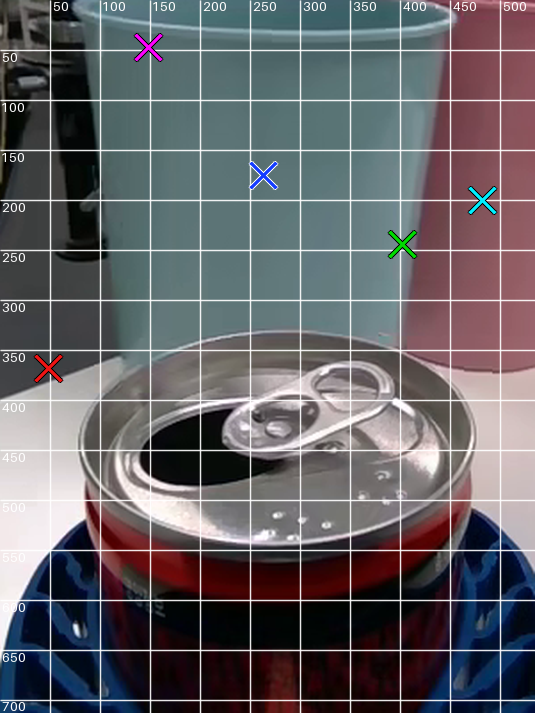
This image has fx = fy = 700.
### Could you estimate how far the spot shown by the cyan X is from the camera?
38.1 cm

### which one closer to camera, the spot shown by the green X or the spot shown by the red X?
The spot shown by the green X

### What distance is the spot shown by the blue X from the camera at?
25.3 cm

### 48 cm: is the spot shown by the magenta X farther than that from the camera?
No

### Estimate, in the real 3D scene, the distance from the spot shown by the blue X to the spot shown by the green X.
8.5 cm

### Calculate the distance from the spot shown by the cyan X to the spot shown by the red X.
180.6 cm

